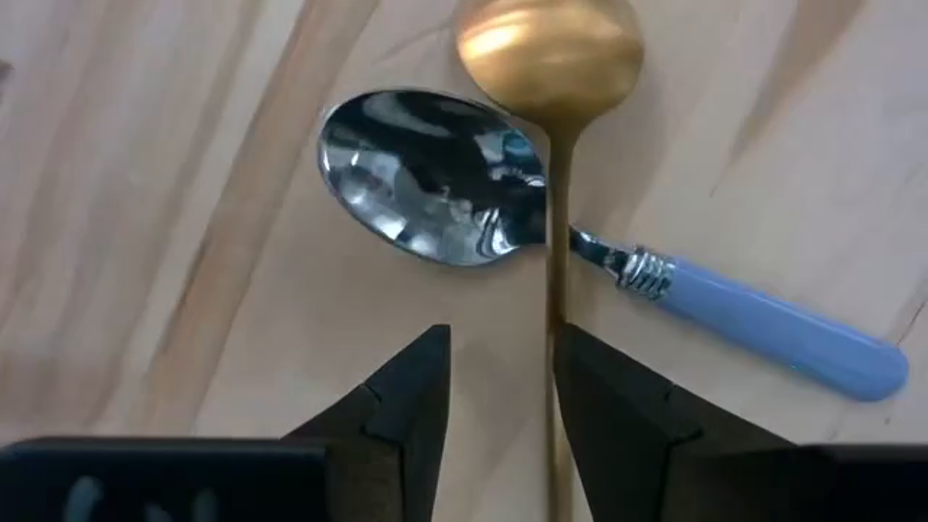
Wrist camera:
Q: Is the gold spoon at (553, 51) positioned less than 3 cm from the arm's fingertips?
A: No.
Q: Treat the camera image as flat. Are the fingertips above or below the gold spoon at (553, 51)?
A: Below.
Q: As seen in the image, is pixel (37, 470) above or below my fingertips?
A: Below.
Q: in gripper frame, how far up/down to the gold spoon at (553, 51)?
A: Up 6.3 cm.
